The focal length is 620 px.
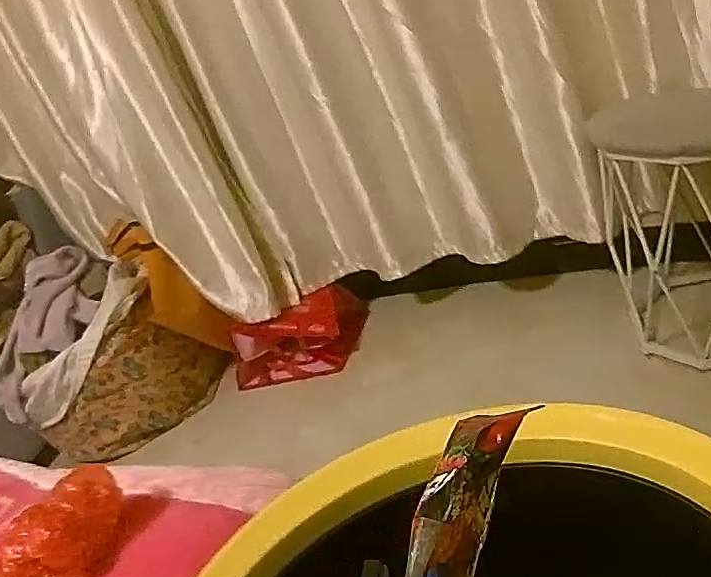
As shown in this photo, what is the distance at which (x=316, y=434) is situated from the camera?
130.2 centimetres

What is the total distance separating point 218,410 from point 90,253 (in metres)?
0.622

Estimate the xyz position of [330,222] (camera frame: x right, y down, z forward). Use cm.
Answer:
(-6.3, -16.6, 152.6)

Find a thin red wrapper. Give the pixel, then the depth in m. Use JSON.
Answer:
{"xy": [462, 505], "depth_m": 0.125}

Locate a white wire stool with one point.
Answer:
(702,225)

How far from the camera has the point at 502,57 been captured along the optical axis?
1173 millimetres

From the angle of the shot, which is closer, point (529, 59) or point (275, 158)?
point (529, 59)

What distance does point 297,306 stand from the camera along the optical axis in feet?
5.210

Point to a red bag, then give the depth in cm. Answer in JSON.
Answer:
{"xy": [302, 345], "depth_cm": 155.8}

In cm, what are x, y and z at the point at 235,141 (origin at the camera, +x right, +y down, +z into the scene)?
(-29.4, -37.0, 146.9)

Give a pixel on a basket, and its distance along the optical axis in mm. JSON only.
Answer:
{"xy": [122, 365], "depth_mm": 1456}

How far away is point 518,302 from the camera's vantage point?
141.9cm

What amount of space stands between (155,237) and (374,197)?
560mm

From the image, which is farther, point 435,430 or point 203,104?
point 203,104

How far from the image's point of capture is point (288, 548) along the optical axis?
267 millimetres

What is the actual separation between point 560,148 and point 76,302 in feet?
4.021

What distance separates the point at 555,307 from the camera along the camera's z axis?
1.337 metres

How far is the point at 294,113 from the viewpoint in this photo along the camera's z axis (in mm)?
1403

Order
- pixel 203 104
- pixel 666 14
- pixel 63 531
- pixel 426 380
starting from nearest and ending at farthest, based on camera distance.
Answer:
pixel 63 531 < pixel 666 14 < pixel 426 380 < pixel 203 104

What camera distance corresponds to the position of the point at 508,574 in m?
0.271

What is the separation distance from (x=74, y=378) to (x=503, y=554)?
1386 mm
